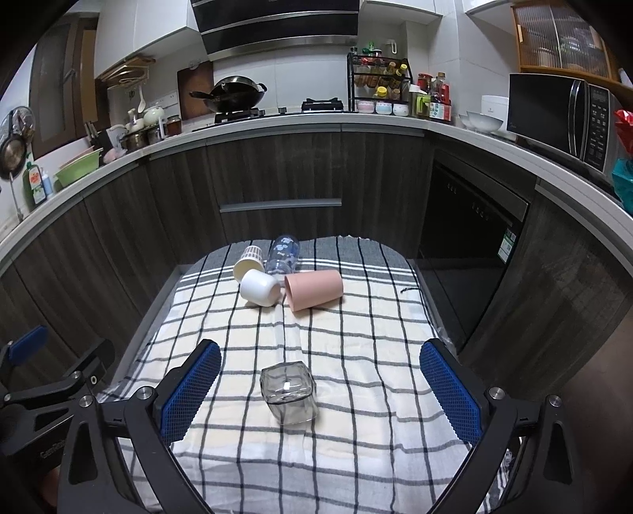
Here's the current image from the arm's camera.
What is the distance between the camera and the spot at pixel column 439, row 276?
a) 160.2 cm
b) 264.5 cm
c) 436.6 cm
d) 97.0 cm

d)

Say the depth of the spot at pixel column 441, row 441.
a) 36.5 cm
b) 24.4 cm
c) 82.3 cm
d) 54.8 cm

b)

Estimate the camera's range to the spot at pixel column 447, row 454.
a) 54.9 cm
b) 22.6 cm
c) 85.6 cm
d) 35.2 cm

b)

Give me the depth of the spot at pixel column 386, row 118.
a) 23.6 cm
b) 82.4 cm
c) 44.1 cm

b)

The spot at pixel column 372, row 300 vs the spot at pixel column 483, row 444: how much deeper into the scene is the first?
a) 159.4 cm
b) 46.4 cm
c) 295.3 cm
d) 86.0 cm

b)

For this image, determine the depth of the spot at pixel column 421, row 235.
a) 115.2 cm
b) 234.5 cm

a)

